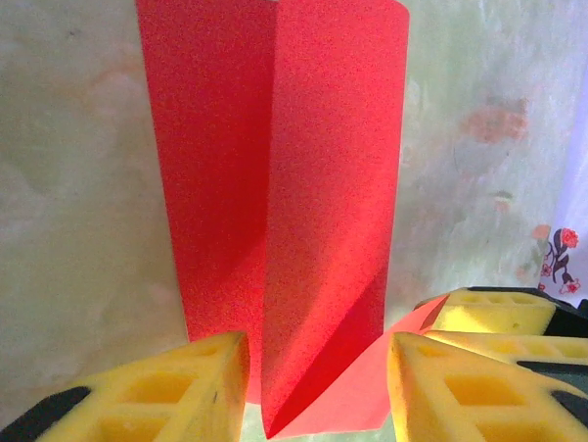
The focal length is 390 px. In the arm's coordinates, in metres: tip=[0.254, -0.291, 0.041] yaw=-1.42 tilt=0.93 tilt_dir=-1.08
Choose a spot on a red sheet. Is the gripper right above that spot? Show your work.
Red sheet: pixel (286, 221)
Going straight down, the gripper lands at: (243, 294)
Error right in the image ≈ 0.017 m
Error up in the image ≈ 0.018 m
Image right, in the arm's axes = (cos(yaw), sin(yaw)) = (cos(-1.42), sin(-1.42)) = (0.150, -0.989)
Image up, in the arm's axes = (-sin(yaw), cos(yaw)) = (0.989, 0.150)
Move = error right × image right + error up × image up = 0.017 × (0.150, -0.989) + 0.018 × (0.989, 0.150) = (0.020, -0.014) m
Goal = tip + move = (0.254, -0.291) + (0.020, -0.014) = (0.274, -0.305) m
Distance to move = √(0.020² + (-0.014)²) = 0.024 m
Lined up (within 0.02 m)? 0.024 ≥ 0.02, so no
